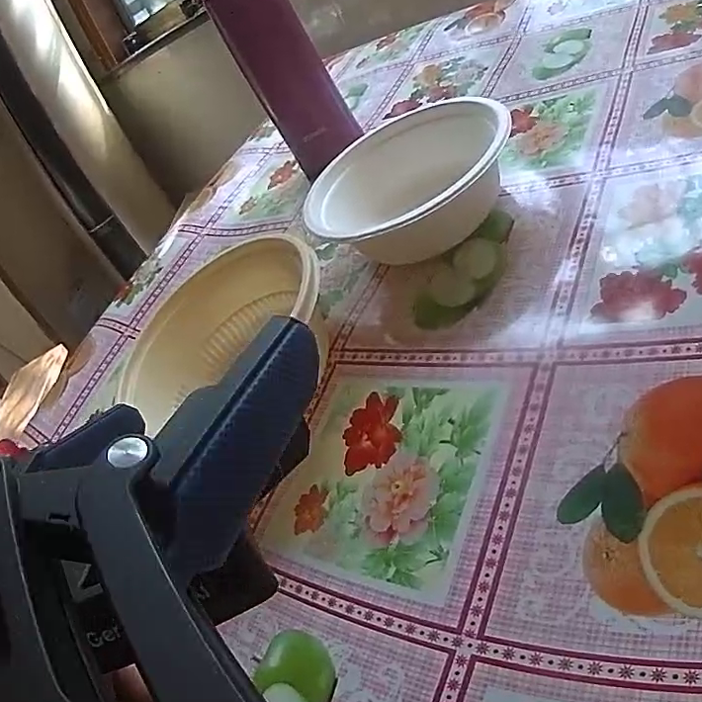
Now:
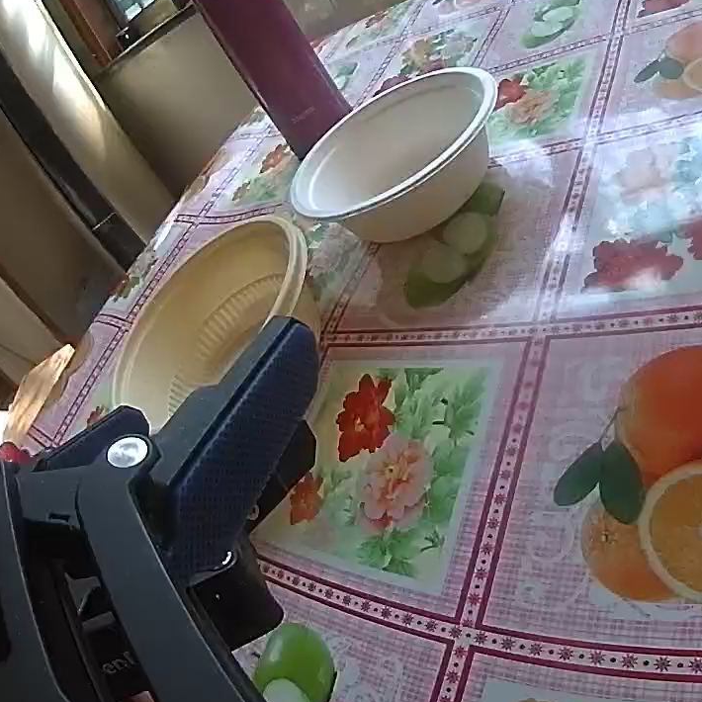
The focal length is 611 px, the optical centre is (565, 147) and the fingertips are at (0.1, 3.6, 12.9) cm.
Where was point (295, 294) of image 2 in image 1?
[307, 314]
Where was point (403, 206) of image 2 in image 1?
[415, 231]
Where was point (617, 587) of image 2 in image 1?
[616, 602]
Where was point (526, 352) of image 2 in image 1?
[533, 377]
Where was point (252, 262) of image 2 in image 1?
[261, 278]
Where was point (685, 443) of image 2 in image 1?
[684, 467]
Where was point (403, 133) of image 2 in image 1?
[416, 160]
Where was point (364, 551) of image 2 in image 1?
[368, 562]
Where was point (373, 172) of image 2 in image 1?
[385, 196]
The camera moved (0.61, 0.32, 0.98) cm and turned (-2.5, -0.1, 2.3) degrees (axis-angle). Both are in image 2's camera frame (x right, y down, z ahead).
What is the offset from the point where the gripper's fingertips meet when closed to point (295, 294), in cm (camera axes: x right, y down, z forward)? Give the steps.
Same point in image 1: (307, 314)
Lens distortion: too large to triangulate
Depth by eye ≈ 24.2 cm
Right of the camera ≈ -11.8 cm
Down from the camera ≈ 6.4 cm
From the fingertips = (right, down, depth) - fingertips = (-11.8, 6.4, 24.2) - (0.1, 3.6, 12.9) = (-11.9, 2.8, 11.3) cm
Would closing now pinch that exact spot? no
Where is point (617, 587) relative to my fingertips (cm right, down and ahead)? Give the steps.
Same point in image 1: (616, 602)
Lens distortion: too large to triangulate
Depth by eye ≈ 14.2 cm
Right of the camera ≈ 1.5 cm
Down from the camera ≈ 12.7 cm
From the fingertips = (right, down, depth) - fingertips = (1.5, 12.7, 14.2) - (0.1, 3.6, 12.9) = (1.4, 9.1, 1.3) cm
Would closing now pinch that exact spot? no
